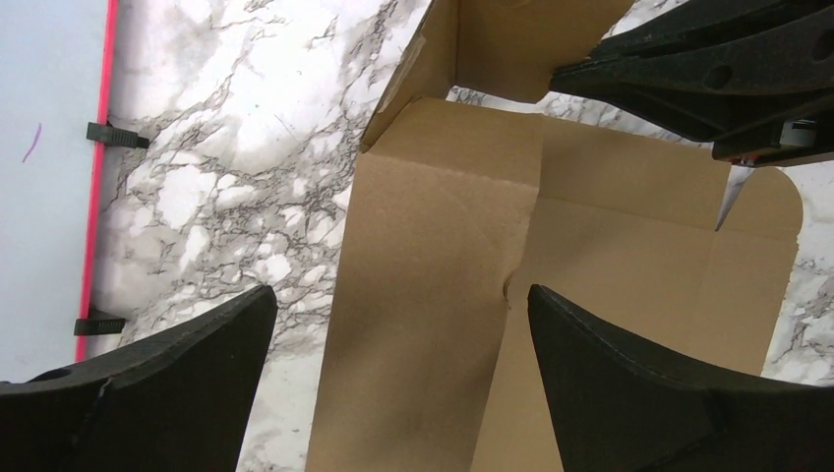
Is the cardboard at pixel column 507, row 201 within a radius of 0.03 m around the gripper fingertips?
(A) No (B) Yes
(A) No
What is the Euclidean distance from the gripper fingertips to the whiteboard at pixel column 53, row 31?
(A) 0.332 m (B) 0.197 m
(A) 0.332 m
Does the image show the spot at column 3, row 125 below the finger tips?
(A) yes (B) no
(B) no
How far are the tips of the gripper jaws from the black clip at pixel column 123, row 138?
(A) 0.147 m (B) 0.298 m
(B) 0.298 m
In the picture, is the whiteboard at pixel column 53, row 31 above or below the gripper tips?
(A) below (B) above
(B) above
